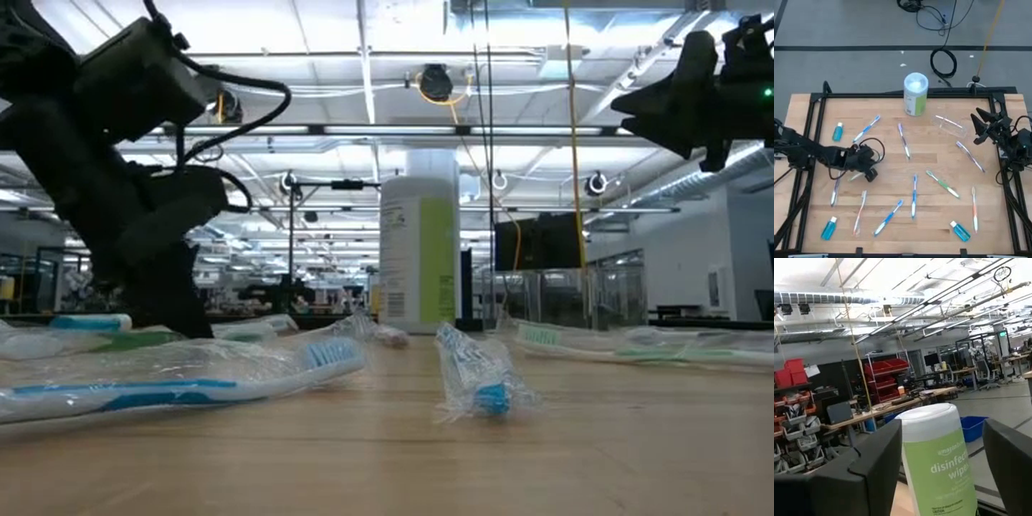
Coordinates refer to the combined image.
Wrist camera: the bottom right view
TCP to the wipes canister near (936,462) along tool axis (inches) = 7.0
